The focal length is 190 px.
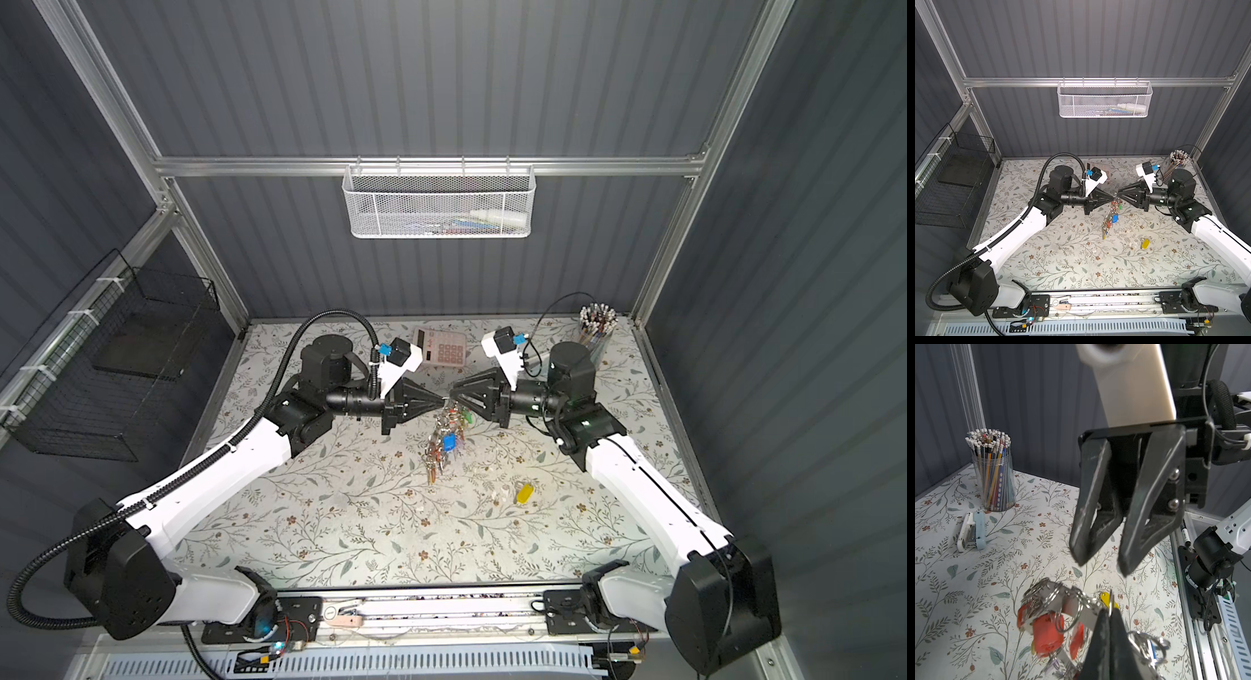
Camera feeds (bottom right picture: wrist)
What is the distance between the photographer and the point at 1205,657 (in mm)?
337

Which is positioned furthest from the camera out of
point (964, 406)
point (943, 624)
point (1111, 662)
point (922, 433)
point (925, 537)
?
point (964, 406)

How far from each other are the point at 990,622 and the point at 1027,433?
0.542 metres

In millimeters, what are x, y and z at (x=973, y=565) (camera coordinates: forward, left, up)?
(438, 228, -106)

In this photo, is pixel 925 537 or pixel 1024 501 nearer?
pixel 925 537

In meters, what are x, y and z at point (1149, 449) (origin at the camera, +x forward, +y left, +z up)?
(0.112, -0.042, 0.036)

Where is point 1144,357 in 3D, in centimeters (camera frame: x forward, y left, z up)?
(10.4, -3.5, 8.3)

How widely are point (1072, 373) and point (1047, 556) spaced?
0.472 metres

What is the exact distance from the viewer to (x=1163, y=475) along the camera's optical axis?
103 mm

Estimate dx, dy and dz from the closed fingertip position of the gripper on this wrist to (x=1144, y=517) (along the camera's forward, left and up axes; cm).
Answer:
(0.5, -2.1, 4.9)

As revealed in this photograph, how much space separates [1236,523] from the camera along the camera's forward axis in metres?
0.342

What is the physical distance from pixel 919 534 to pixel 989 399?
426 millimetres

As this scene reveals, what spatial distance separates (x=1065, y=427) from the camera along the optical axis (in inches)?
24.90

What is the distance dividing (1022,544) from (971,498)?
22.2 cm

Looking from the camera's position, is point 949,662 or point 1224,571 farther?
point 1224,571

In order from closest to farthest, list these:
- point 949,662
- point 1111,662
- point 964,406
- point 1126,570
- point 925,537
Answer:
point 1111,662 → point 1126,570 → point 949,662 → point 925,537 → point 964,406

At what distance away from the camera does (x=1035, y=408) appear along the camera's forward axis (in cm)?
62.5

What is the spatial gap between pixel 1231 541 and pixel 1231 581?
7.89 inches

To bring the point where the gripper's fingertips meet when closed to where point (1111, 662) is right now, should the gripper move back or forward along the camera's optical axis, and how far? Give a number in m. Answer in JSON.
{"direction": "back", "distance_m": 0.029}

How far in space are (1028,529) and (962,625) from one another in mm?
228

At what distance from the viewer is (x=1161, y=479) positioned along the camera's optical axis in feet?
0.338

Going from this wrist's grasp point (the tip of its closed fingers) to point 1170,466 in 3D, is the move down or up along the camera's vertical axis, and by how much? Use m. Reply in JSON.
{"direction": "up", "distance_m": 0.076}

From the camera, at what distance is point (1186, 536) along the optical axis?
56.6cm

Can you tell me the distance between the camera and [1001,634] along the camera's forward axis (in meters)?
0.348

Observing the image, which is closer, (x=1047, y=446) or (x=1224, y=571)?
(x=1224, y=571)

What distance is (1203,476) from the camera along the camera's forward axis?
13.3cm

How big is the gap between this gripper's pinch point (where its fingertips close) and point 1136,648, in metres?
0.077
